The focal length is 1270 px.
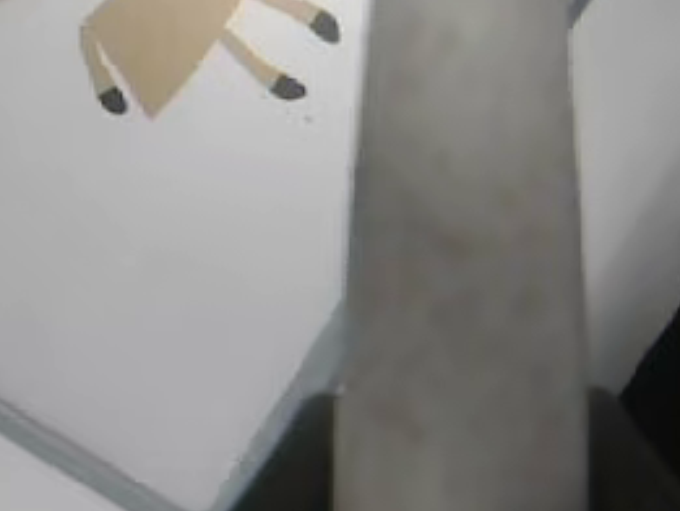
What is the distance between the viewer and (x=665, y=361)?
0.912ft

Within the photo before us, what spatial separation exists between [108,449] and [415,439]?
230mm

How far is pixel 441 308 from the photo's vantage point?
0.088 m

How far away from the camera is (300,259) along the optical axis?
0.945 ft

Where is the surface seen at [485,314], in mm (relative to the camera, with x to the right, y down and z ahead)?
(10, 4, 88)

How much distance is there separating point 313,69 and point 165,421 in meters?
0.089

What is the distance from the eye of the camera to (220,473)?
0.303 m

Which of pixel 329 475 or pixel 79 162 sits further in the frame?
pixel 79 162

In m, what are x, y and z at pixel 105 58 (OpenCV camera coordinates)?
(-0.051, -0.043, 0.286)

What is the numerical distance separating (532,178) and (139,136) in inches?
8.15

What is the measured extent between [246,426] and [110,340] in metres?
0.037

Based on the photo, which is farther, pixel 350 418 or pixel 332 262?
pixel 332 262

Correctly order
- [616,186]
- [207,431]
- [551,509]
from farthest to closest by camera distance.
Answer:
1. [207,431]
2. [616,186]
3. [551,509]

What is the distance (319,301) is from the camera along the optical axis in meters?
0.290

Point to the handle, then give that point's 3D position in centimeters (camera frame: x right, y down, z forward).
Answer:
(457, 170), at (0.8, -0.6, 9.0)

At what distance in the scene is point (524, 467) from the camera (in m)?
0.087

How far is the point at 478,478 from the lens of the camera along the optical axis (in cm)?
8.6

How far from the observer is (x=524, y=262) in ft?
0.293
